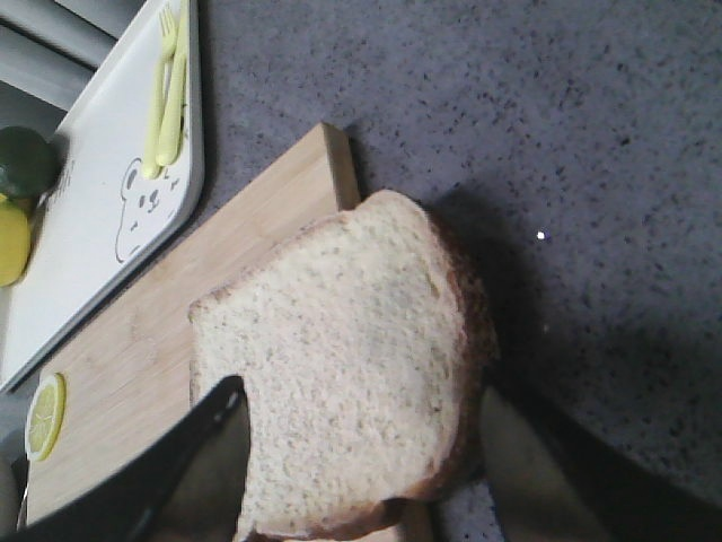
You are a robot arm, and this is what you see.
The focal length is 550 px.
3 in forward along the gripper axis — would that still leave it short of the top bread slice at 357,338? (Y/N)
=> N
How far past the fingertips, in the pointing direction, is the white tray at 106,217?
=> Approx. 34.0 cm
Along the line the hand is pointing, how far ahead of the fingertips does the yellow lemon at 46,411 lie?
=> Approx. 22.6 cm
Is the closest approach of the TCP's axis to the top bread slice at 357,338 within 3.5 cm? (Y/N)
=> Y
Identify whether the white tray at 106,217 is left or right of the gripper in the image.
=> Left
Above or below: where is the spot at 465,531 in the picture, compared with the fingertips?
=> Below
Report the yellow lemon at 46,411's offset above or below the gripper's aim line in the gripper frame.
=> 16.4 cm down
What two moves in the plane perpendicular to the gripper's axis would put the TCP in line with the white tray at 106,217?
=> 21.1 cm left; 5.8 cm down
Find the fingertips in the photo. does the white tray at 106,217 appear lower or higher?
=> Higher
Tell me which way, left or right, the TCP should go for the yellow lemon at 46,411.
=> Left
